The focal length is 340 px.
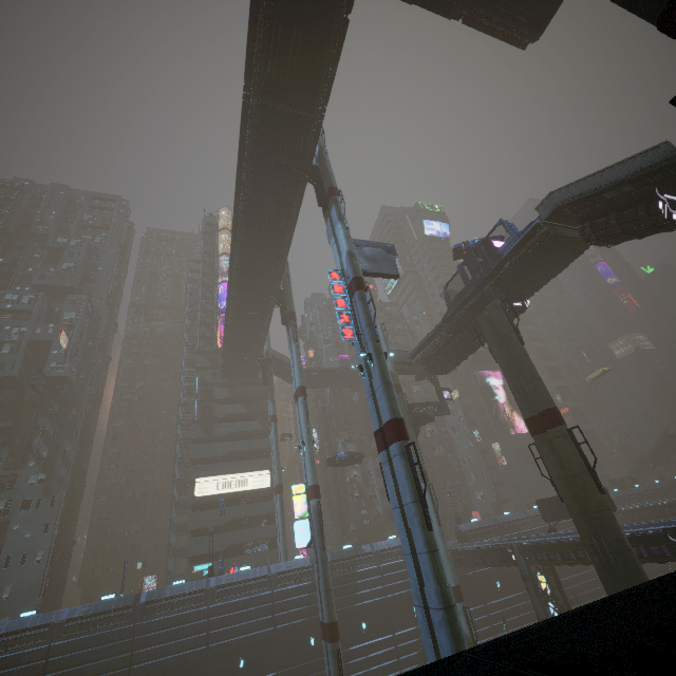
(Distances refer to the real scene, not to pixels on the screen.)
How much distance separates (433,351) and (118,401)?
72.4m

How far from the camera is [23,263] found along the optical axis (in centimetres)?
5938

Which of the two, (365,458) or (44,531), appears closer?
(44,531)

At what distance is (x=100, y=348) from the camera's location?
58.4 m

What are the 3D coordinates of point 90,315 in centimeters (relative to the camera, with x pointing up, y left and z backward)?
(386, 4209, -5744)

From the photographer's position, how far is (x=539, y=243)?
22781 millimetres

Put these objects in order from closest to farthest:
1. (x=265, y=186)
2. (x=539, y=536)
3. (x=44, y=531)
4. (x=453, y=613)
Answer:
(x=453, y=613)
(x=265, y=186)
(x=539, y=536)
(x=44, y=531)

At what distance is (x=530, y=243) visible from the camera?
75.6ft

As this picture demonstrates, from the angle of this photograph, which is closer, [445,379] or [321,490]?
[321,490]

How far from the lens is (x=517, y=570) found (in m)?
42.6

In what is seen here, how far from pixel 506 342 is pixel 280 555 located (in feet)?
113

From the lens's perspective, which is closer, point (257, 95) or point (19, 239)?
point (257, 95)

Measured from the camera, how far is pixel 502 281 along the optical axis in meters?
25.6

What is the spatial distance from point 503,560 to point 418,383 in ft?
123

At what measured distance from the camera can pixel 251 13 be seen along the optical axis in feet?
65.7

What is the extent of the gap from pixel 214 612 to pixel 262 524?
1637 centimetres

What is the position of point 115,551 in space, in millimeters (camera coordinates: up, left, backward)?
(-38068, 39572, -60156)

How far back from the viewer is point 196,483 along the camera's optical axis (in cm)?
4628

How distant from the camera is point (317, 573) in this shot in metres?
26.0

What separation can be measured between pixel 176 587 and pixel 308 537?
54.1ft

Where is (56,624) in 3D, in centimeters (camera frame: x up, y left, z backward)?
(-2406, 2362, -2836)

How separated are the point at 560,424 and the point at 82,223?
279 feet

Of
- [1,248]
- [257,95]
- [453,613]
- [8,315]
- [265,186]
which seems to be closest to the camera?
[453,613]
